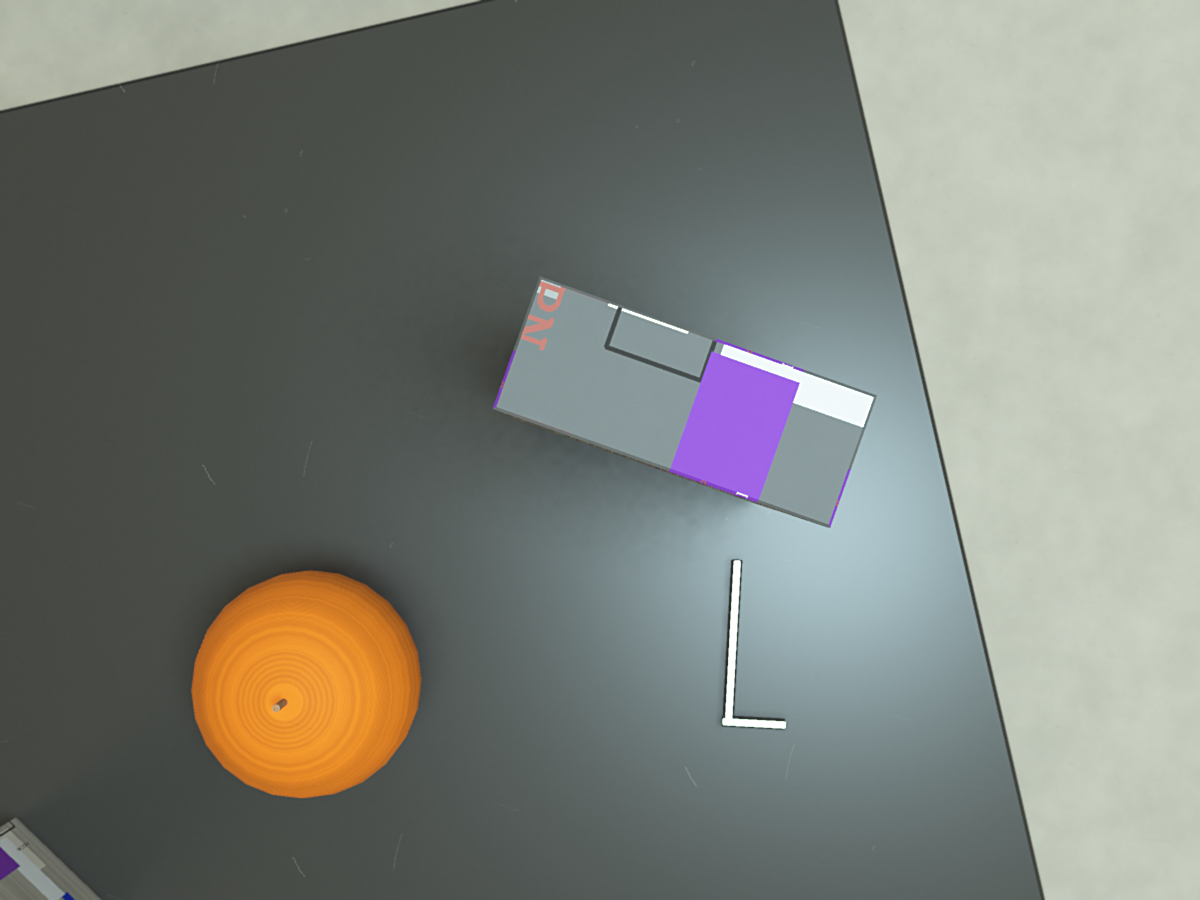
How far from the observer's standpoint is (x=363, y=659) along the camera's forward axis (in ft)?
1.441

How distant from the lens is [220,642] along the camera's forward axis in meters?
0.442

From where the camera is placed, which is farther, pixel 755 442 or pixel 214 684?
pixel 214 684

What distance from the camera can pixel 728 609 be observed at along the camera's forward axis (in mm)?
503

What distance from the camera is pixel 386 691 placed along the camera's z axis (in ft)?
1.454

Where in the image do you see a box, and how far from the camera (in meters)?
(684, 402), 0.337 meters

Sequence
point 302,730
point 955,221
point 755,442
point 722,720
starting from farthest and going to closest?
point 955,221, point 722,720, point 302,730, point 755,442

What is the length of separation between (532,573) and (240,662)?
11.8 cm

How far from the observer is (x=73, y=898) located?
48.9cm

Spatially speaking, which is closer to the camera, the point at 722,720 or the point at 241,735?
the point at 241,735

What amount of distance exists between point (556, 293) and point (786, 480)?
76mm

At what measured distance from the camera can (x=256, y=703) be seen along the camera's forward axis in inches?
16.97

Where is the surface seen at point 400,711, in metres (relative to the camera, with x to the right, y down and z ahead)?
(-0.068, 0.089, 0.450)

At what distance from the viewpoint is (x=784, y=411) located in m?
0.337

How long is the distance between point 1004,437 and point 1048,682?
0.751 feet

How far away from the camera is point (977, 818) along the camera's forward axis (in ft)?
1.650

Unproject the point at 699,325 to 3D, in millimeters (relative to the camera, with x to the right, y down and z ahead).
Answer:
(38, -48, 503)

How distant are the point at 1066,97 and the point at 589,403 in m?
1.027
